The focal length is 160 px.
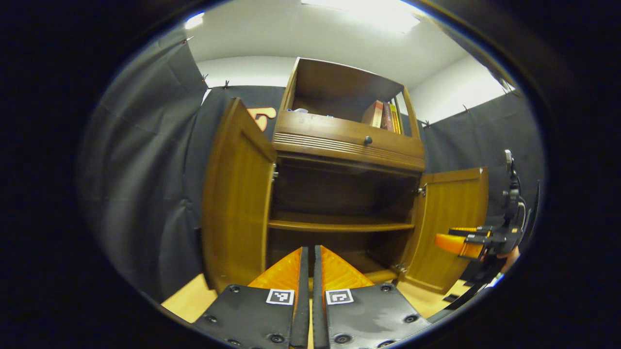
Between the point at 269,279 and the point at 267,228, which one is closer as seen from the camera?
the point at 269,279

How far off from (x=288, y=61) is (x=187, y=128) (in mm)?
1246

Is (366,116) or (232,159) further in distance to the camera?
(366,116)

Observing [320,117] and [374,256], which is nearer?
[320,117]

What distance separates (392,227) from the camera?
447 millimetres

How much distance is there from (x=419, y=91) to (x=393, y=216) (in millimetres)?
2451

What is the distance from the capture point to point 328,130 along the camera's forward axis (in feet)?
1.490

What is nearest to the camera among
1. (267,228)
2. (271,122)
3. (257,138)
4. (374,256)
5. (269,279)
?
(269,279)

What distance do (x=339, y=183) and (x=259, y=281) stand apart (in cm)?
75.0

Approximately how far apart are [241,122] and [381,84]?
2.726 feet

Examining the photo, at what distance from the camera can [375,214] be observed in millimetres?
788

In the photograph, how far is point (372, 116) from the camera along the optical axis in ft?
2.190

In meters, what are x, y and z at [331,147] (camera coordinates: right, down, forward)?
(0.065, -0.098, 0.446)

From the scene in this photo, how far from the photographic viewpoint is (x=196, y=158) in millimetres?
787

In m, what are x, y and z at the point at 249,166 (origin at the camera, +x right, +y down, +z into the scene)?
(-0.100, -0.021, 0.244)

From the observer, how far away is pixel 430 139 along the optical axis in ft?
3.557

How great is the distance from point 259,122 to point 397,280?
1.246m

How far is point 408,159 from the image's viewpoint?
483mm

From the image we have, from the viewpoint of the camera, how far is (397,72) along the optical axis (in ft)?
5.137

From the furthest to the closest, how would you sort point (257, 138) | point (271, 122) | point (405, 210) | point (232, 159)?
point (271, 122) → point (405, 210) → point (257, 138) → point (232, 159)

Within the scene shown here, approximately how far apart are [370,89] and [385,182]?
60.8 cm

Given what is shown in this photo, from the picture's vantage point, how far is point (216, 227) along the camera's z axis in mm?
148

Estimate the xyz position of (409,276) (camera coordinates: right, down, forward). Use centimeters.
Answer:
(39.6, 44.8, 39.7)
